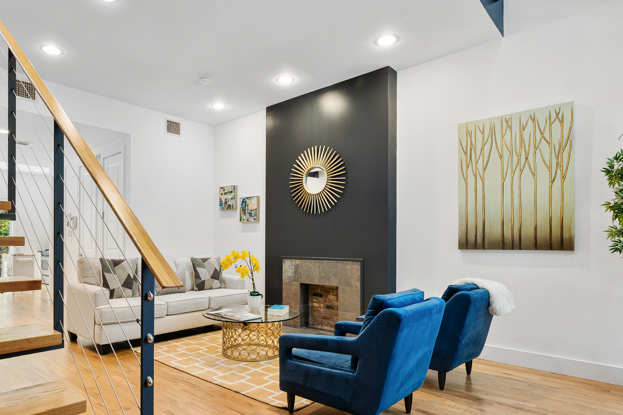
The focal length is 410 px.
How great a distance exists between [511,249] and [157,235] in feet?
14.1

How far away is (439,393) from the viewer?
3035 millimetres

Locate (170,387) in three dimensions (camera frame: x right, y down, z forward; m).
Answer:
(-1.06, 1.36, 2.85)

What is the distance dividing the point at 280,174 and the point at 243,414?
3483 millimetres

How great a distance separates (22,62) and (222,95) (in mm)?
3644

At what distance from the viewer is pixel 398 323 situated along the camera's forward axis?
82.7 inches

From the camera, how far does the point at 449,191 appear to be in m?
4.29

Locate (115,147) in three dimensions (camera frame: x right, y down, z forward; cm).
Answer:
(-291, -88, 577)

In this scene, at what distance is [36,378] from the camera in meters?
2.89

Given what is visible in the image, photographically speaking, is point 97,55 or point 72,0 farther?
point 97,55

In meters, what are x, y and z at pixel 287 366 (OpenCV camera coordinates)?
(-0.16, 1.01, 2.49)

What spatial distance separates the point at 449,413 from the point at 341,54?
3346mm

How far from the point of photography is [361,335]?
2.23 meters

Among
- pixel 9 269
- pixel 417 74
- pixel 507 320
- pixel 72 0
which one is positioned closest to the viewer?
pixel 72 0

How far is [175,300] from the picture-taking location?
14.3 ft

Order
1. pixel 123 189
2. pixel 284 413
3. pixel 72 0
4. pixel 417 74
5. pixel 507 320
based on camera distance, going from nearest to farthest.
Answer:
1. pixel 284 413
2. pixel 72 0
3. pixel 507 320
4. pixel 417 74
5. pixel 123 189

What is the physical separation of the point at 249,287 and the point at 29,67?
4.17 meters

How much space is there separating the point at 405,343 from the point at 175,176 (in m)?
4.60

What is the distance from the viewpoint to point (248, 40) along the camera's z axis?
13.0ft

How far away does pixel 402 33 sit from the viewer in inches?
156

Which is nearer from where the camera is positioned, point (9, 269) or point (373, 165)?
point (373, 165)

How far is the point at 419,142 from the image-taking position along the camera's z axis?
4517 mm

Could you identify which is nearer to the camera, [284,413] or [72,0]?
[284,413]
